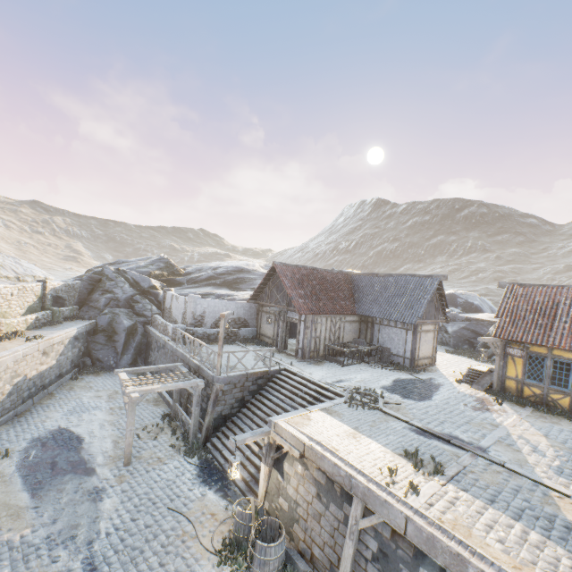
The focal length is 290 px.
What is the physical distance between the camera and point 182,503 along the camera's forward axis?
9.99 meters

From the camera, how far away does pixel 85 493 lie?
32.9 feet

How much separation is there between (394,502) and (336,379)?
828 centimetres

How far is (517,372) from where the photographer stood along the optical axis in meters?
14.0

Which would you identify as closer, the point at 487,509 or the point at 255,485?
the point at 487,509

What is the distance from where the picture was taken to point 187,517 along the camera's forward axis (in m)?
9.38

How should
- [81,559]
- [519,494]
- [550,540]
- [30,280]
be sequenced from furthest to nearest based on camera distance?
1. [30,280]
2. [81,559]
3. [519,494]
4. [550,540]

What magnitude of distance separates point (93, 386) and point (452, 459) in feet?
67.6

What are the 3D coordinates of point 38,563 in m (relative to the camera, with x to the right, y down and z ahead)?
(-6.56, 7.37, 7.59)

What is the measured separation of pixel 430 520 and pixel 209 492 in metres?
7.96

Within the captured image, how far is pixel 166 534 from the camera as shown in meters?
8.78

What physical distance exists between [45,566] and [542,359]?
64.3ft

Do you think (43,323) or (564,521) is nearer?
(564,521)

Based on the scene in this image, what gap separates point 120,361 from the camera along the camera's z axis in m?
22.2

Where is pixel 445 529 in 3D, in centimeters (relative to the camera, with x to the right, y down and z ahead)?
(321, 491, 576)

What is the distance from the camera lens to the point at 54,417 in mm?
14719

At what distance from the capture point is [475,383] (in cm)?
1548

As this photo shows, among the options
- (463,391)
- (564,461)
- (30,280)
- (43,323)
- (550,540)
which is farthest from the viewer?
(30,280)

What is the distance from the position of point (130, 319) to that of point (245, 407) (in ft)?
48.7

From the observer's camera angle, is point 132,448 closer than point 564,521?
No

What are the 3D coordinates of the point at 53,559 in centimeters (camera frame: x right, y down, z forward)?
(-630, 739, 774)

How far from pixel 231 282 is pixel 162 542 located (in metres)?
27.8

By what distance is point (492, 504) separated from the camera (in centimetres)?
670
